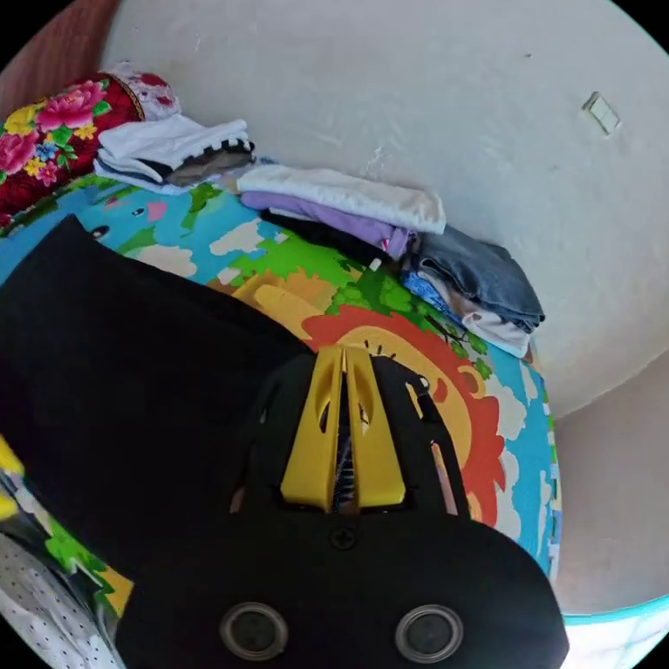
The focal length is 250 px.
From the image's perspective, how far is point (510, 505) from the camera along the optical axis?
25.1 cm

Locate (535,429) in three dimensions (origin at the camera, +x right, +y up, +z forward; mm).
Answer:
(400, -183, 363)

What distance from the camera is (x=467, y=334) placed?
48.0cm

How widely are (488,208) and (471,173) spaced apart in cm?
11.2

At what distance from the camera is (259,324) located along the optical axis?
276 millimetres

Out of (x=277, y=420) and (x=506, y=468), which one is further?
(x=506, y=468)

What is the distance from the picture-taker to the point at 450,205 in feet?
1.993

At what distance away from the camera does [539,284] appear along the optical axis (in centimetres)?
63.9

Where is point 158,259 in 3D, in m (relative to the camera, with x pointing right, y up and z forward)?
(-0.287, 0.125, 0.334)

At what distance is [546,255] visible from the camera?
0.570 metres

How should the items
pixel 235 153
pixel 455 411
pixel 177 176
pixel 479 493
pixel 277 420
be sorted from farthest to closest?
pixel 235 153 > pixel 177 176 > pixel 455 411 > pixel 479 493 > pixel 277 420

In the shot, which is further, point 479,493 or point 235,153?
point 235,153

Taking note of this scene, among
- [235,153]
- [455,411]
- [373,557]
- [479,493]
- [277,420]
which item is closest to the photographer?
[373,557]

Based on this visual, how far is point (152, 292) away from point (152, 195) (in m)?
0.368

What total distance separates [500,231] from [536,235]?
0.393 ft

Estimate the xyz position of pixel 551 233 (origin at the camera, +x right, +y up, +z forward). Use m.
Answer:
(0.638, 0.313, 0.520)

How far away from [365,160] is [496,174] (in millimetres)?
366

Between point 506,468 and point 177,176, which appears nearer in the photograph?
point 506,468

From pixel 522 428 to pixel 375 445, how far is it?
46.0 cm

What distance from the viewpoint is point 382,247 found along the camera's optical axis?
43.5 centimetres

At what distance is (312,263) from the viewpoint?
440 mm

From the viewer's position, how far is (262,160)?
665mm

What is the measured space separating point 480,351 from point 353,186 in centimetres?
44.4
